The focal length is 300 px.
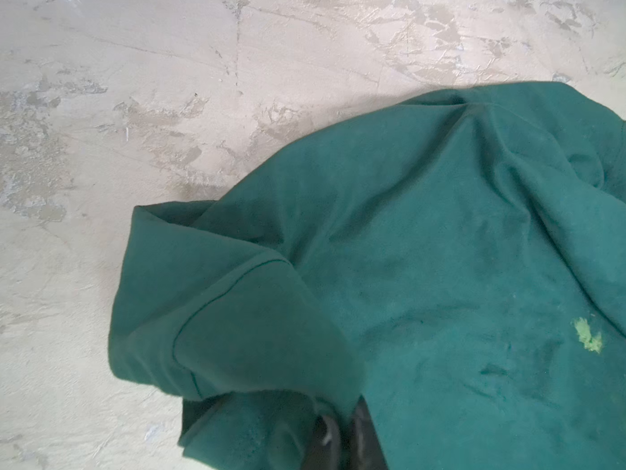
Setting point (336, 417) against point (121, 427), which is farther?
point (121, 427)

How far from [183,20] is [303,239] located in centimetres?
23.4

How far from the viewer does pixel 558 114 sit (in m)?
0.262

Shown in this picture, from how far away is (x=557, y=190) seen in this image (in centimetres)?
21.3

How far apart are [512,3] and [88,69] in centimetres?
43.3

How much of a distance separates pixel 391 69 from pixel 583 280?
24.6cm

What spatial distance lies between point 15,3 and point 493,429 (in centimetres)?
52.7

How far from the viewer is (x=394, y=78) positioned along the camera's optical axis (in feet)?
0.947

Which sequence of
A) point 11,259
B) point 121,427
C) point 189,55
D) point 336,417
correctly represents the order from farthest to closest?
point 189,55, point 11,259, point 121,427, point 336,417

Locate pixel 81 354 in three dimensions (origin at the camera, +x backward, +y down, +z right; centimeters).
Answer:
(-22.7, 7.8, -15.8)

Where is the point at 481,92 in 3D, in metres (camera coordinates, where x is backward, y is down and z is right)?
(-0.264, -0.123, 0.157)

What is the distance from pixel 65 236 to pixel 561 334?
398 millimetres

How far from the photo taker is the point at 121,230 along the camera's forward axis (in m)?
0.248

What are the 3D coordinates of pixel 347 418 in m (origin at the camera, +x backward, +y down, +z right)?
(-0.080, 0.046, 0.009)

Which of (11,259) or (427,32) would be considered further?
(427,32)

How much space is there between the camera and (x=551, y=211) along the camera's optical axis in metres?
0.215

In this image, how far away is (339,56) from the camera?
29.3 cm

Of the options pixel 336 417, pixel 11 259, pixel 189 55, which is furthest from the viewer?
pixel 189 55

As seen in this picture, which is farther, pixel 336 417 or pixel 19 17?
pixel 19 17

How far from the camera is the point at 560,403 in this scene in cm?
21.8

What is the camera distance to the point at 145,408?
0.718 feet

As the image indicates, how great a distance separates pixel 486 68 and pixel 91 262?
0.391m

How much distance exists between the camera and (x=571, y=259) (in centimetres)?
22.4
